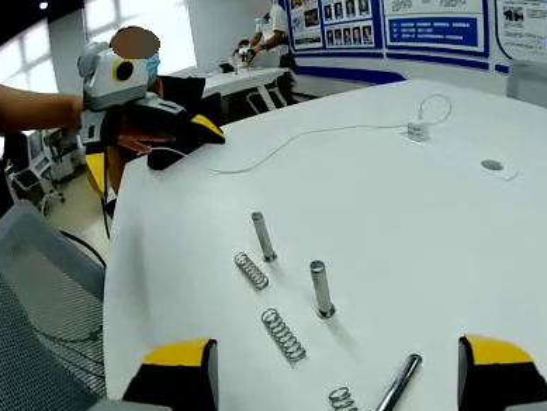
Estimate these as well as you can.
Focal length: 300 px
**Question:** What is the direct line distance between the spot at pixel (393, 165) and the spot at pixel (373, 31) in mm? Number only.
**Answer:** 2952

**Question:** What is the direct line distance between the spot at pixel (384, 313) and the spot at pixel (457, 135) in mm? Number only.
**Answer:** 458

**Question:** What is the direct line distance between the spot at pixel (340, 256) and the spot at pixel (300, 48) in mm? Number only.
**Answer:** 4661

**Question:** Tell me the distance from the camera to the spot at pixel (384, 313). Report lengths in mm. Number only.
**Answer:** 227

**Question:** The spot at pixel (340, 256) further away than the spot at pixel (373, 31)? (Y/N)
**Answer:** N

**Question:** please estimate depth for the spot at pixel (300, 48)
Report lengths in mm. Number only.
**Answer:** 4212

**Question:** Estimate the camera's range to the spot at pixel (457, 135). Report lengths in mm. Number only.
**Answer:** 504

**Question:** Between the spot at pixel (393, 165) and the spot at pixel (394, 268), which is further from where the shot was taken?
**Answer:** spot at pixel (393, 165)

